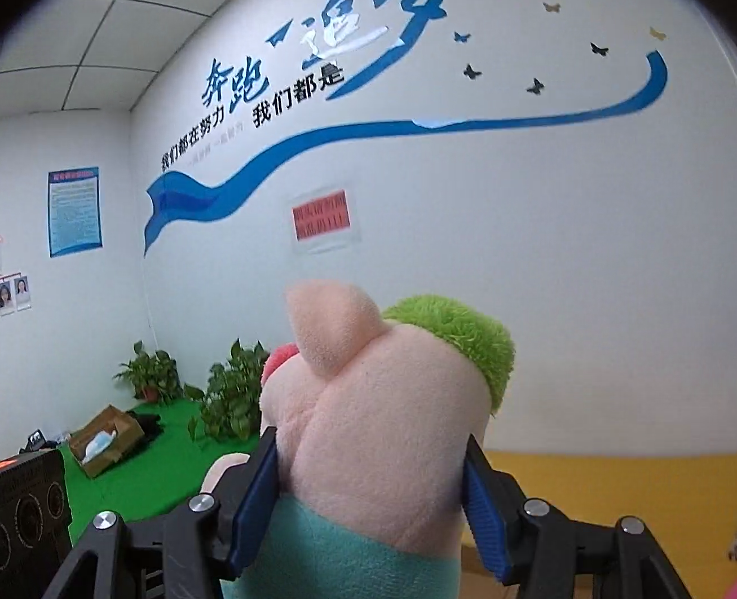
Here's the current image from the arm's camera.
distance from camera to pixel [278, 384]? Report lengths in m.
0.118

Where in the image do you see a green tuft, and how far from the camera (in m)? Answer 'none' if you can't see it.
[457, 338], 0.118 m

